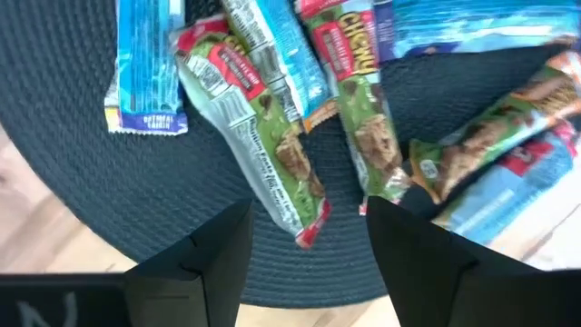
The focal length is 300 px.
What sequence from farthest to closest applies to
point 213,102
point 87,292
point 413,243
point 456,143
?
point 456,143, point 213,102, point 413,243, point 87,292

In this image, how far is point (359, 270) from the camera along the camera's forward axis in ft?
0.648

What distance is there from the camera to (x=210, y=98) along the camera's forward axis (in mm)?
146

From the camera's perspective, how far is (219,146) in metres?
0.169

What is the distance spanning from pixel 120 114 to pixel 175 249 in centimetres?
10.4

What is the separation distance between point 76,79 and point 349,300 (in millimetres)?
210

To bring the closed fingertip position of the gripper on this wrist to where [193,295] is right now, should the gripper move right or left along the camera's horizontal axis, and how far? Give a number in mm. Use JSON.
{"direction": "left", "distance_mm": 27}

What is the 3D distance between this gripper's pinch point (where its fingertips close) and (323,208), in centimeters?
6.4

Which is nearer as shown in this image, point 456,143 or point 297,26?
point 297,26

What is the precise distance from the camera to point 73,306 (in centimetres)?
3.3

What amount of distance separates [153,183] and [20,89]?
0.255 ft

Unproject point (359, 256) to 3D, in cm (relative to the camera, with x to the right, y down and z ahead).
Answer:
(4.8, 6.4, 19.5)

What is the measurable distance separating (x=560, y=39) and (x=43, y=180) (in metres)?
0.302

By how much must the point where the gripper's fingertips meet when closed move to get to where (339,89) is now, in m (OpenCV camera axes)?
(0.017, -0.056, 0.048)

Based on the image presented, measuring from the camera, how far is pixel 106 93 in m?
0.152

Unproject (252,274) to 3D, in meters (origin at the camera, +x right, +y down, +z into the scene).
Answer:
(-0.022, 0.072, 0.185)

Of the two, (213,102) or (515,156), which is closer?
(213,102)

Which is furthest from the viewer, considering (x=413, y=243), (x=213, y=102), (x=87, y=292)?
(x=213, y=102)

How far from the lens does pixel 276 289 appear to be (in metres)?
0.189

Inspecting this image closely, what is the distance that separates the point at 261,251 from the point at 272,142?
0.074 metres

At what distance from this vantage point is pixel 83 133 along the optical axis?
15.4cm

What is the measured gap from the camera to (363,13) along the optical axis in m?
0.153

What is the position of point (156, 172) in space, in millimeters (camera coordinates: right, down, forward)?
(-73, 6, 164)

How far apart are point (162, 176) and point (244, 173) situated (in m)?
0.047

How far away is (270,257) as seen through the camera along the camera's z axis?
185 mm

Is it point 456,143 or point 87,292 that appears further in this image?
point 456,143

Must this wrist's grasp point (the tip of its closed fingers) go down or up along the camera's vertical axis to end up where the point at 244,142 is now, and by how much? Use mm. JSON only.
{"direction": "up", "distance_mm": 28}
